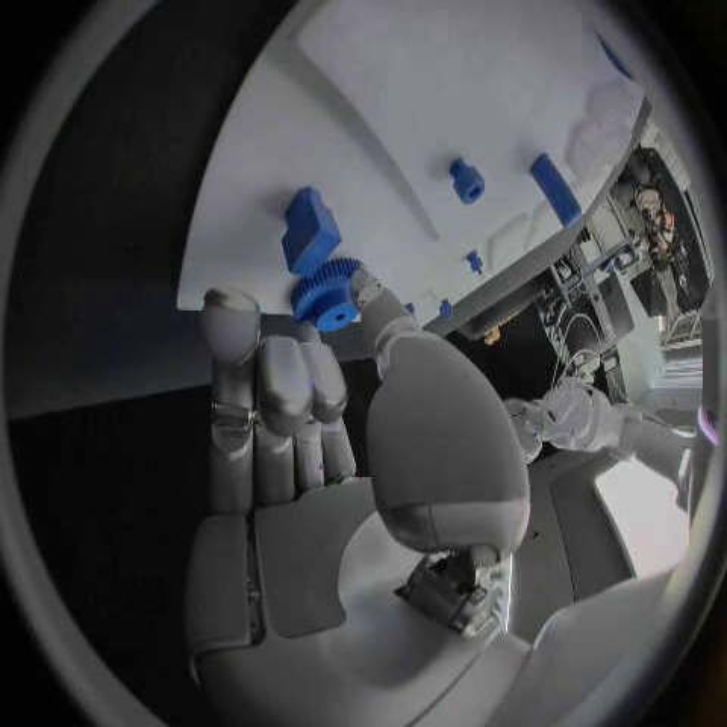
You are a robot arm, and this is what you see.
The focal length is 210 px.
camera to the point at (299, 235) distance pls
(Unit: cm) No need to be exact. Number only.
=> 7
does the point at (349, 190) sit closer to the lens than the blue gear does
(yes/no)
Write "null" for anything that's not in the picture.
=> Yes
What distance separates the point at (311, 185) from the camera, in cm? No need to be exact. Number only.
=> 7
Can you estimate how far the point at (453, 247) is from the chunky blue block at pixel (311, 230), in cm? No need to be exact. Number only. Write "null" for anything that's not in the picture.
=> 15
